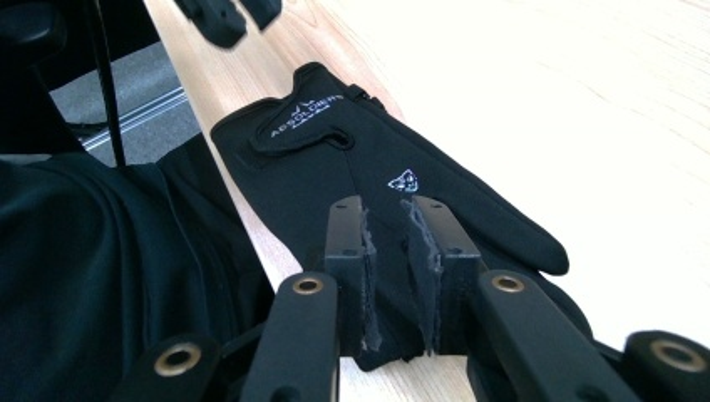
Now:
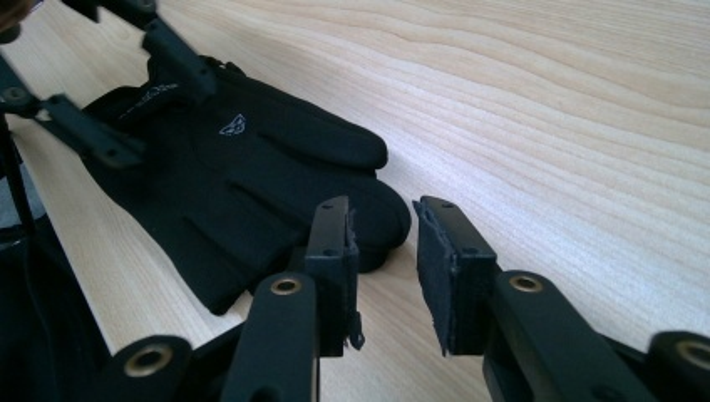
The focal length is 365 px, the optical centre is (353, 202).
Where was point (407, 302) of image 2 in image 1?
hidden
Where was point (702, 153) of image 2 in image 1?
out of view
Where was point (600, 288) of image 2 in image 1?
out of view
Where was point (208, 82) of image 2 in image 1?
moved
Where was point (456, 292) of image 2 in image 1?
on the gripper
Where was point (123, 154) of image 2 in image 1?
moved
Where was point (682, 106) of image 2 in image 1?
out of view
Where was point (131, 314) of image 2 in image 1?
hidden
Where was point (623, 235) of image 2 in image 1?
out of view
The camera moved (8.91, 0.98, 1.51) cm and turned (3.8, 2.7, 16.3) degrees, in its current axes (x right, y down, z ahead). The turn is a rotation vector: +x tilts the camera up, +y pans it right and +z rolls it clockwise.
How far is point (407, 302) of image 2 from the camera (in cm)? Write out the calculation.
Same point in image 1: hidden, so can't triangulate
Depth ≈ 14.0 cm
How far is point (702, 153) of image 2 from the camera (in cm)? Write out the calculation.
Same point in image 1: out of view, so can't triangulate
Depth ≈ 13.8 cm
